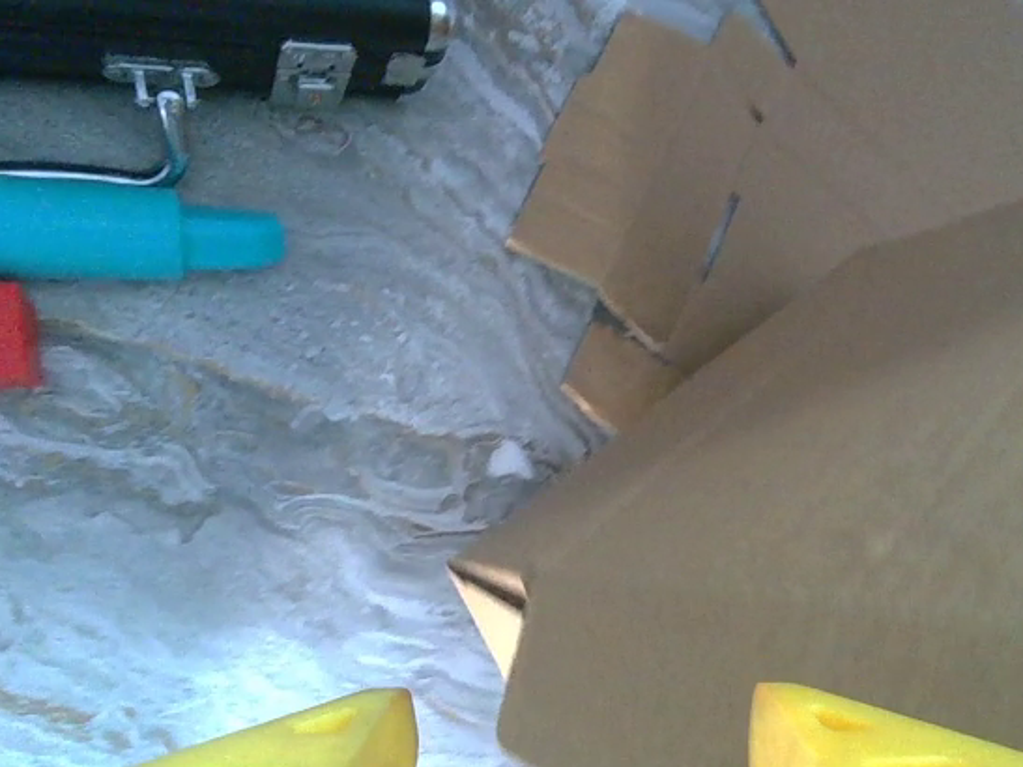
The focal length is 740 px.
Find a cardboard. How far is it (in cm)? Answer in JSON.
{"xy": [717, 173], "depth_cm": 40.2}
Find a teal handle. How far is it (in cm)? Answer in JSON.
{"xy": [51, 229], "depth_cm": 23.4}
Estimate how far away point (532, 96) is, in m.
0.354
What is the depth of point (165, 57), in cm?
24.7
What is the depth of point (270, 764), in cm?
7.0
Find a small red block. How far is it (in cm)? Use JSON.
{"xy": [2, 360], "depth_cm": 22.7}
